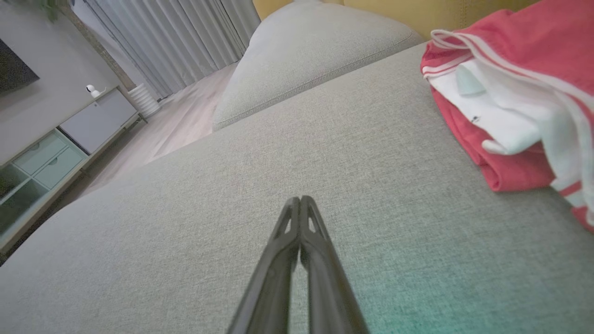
Question: Please estimate how far the garment near x=510, y=93 lies from the spot at x=83, y=158. No need to be exact. Tell me briefly.
Answer: The 3D distance between the garment near x=510, y=93 and the spot at x=83, y=158 comes to 104 inches.

Question: Please estimate how far the low cabinet near x=55, y=152 lies from the spot at x=322, y=296. No need to be exact. Tell me briefly.
Answer: The 3D distance between the low cabinet near x=55, y=152 and the spot at x=322, y=296 comes to 100 inches.

Question: Please estimate how far the spot at x=377, y=223 lies from the spot at x=48, y=177. No need to be exact. Tell me briefly.
Answer: The 3D distance between the spot at x=377, y=223 and the spot at x=48, y=177 comes to 95 inches.

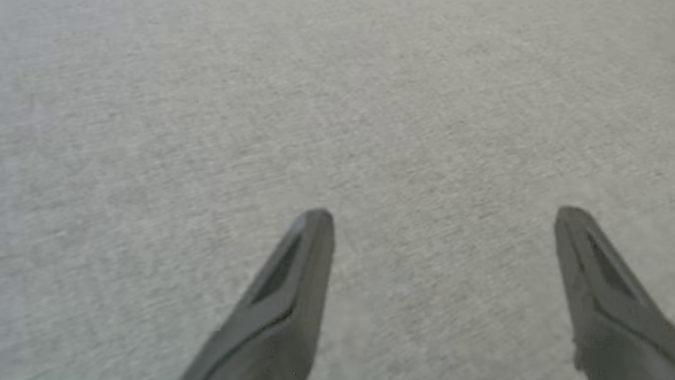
Question: Please estimate how far the spot at x=231, y=194 lies from the spot at x=394, y=194. No need to be exact. Tell me briefly.
Answer: The 3D distance between the spot at x=231, y=194 and the spot at x=394, y=194 comes to 2 inches.

Question: Please estimate how far the spot at x=392, y=88 lies from the spot at x=350, y=176. No need to be exact. Tell me briefly.
Answer: The 3D distance between the spot at x=392, y=88 and the spot at x=350, y=176 comes to 2 inches.

Question: Please estimate how far the spot at x=33, y=374 lies from the spot at x=383, y=149. No need to be exact. Tell me briefly.
Answer: The 3D distance between the spot at x=33, y=374 and the spot at x=383, y=149 comes to 4 inches.

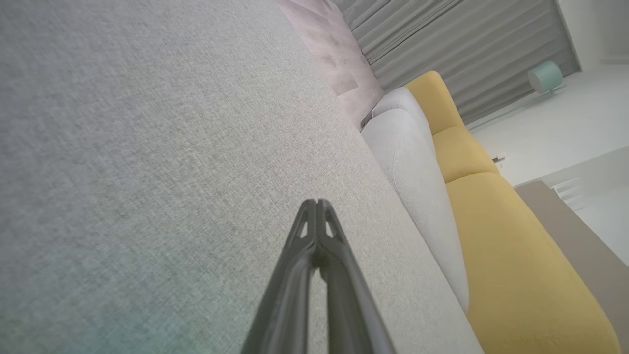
Question: Please estimate how far the yellow sofa near x=511, y=236 lies from the spot at x=56, y=66. No need to be exact. Tell me briefly.
Answer: The 3D distance between the yellow sofa near x=511, y=236 and the spot at x=56, y=66 comes to 50 inches.

Question: Please estimate how far the spot at x=88, y=180 lies from the spot at x=443, y=147. No need to be exact. Tell me briefly.
Answer: The 3D distance between the spot at x=88, y=180 and the spot at x=443, y=147 comes to 96 inches.

Question: Please estimate how far the spot at x=262, y=152 lies from the spot at x=105, y=42. No need to be exact. Tell me briefly.
Answer: The 3D distance between the spot at x=262, y=152 and the spot at x=105, y=42 comes to 4 inches.

